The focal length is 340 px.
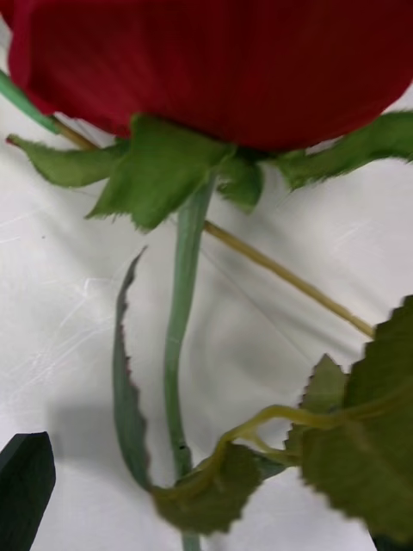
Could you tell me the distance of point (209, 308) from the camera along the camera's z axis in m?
0.106

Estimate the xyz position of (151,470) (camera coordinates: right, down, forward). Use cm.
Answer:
(-1.8, 6.6, 11.3)

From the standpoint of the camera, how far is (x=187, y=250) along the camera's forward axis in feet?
0.332

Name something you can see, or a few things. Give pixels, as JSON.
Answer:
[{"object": "rose", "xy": [207, 60]}]

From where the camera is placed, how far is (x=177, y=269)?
10.4 cm

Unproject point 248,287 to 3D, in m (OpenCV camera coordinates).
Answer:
(0.014, 0.004, 0.105)

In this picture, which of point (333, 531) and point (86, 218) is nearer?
point (86, 218)

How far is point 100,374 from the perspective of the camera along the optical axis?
10.8cm

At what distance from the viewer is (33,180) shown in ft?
0.327

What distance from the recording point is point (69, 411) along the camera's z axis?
0.110 m

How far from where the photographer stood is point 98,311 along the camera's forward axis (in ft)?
0.346

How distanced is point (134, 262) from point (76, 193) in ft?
0.088

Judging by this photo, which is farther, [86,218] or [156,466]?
[156,466]

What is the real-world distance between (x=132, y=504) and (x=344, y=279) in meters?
0.104

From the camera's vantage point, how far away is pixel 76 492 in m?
0.114

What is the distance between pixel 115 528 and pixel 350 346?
10.2 cm

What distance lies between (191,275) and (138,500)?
0.262ft
